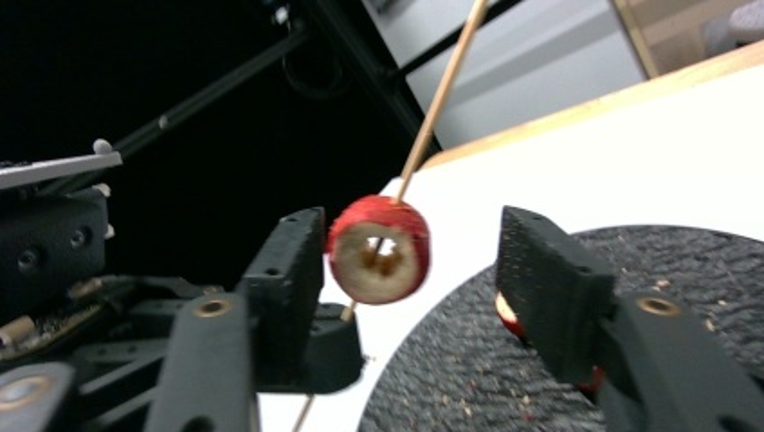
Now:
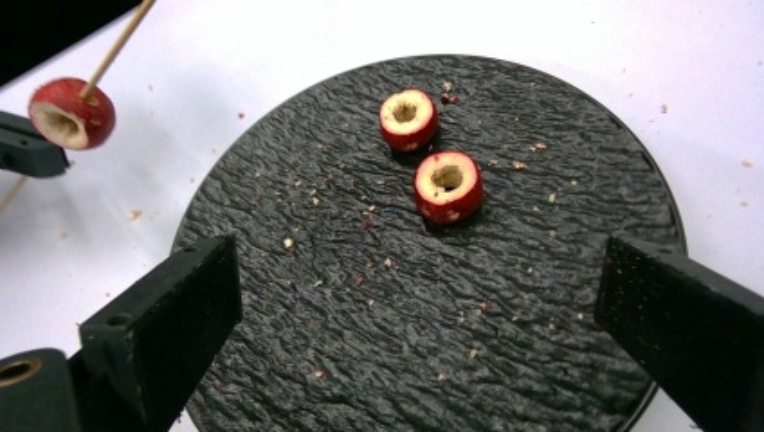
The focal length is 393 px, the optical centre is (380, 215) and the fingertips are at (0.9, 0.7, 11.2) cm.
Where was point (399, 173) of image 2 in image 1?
[536, 357]
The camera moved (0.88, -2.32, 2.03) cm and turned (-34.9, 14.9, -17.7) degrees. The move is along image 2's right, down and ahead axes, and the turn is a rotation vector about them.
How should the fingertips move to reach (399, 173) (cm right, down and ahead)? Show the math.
Same point in image 1: (536, 357)
Lens distortion: small
With the camera's turn undone = (536, 357) rotated by (34.9, -14.9, 17.7) degrees = (412, 133)
Disparity in y = 133 - 173 = -40 px
Pixels from centre = 133 - 215 = -82 px
Depth = (focal length * move down - pixels from centre * move ahead) / disparity = (393 * (-2.32) - (-82) * 2.03) / (-40) = (-911.76 - (-166.46)) / (-40) = -745.3 / (-40) = 18.6 cm
Right of the camera = (x - centre x) * depth / focal length = (399 - 380) * 18.6 / 393 = 0.9 cm
Down from the camera = (y - centre y) * depth / focal length = (173 - 215) * 18.6 / 393 = -2.0 cm
From the fingertips = (right, down, depth) - fingertips = (0.9, -2.0, 18.6) - (0.9, 0.7, 11.2) = (0.0, -2.7, 7.4) cm
Would the fingertips close on that exact spot? no
